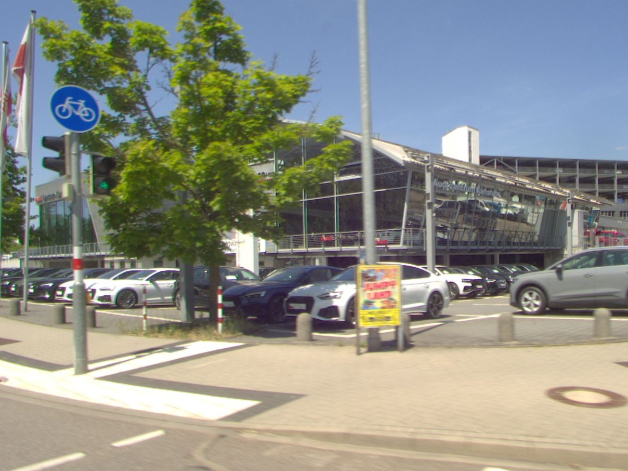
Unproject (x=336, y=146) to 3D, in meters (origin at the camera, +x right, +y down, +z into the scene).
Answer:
(0.46, -1.68, 10.15)

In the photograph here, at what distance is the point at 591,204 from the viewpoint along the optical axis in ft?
164

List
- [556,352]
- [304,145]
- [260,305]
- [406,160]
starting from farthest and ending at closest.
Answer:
[406,160], [260,305], [304,145], [556,352]

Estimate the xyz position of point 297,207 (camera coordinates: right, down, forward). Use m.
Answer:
(-0.28, -0.48, 9.29)

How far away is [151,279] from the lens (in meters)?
18.9

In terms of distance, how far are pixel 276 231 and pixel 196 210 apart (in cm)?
269

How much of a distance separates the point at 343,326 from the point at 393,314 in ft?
12.8

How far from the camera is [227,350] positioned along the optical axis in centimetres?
804

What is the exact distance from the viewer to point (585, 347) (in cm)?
734

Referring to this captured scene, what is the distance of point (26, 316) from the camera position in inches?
582

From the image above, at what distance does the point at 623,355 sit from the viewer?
6703 mm

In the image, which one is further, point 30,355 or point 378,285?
point 30,355

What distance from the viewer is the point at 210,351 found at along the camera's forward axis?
8.02 metres

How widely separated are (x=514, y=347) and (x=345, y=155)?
16.2 feet

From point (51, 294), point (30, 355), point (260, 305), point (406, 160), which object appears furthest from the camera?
point (406, 160)

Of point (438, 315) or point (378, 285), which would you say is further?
point (438, 315)

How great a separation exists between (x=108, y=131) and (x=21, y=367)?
4076 millimetres

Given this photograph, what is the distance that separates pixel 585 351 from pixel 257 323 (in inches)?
300

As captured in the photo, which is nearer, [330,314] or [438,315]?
[330,314]

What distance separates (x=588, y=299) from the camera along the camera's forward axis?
11.5 metres

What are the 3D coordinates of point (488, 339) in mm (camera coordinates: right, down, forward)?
(2958, 1689, 8324)

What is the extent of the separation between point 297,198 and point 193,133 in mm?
2016

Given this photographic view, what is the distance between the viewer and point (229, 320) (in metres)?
10.6
